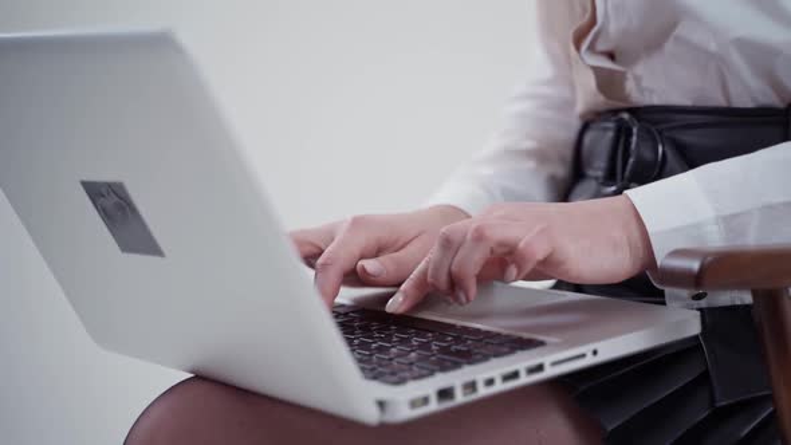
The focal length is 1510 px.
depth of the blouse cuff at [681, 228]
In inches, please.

Depth: 41.5 inches.

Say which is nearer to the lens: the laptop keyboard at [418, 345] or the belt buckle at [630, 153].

The laptop keyboard.

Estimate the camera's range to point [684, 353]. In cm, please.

I'd estimate 104.2 centimeters.

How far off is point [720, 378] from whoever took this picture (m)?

Roughly 1.026 meters.

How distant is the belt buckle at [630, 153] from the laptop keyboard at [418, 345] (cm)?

They're about 31.4 centimeters apart.

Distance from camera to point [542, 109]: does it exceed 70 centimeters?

yes

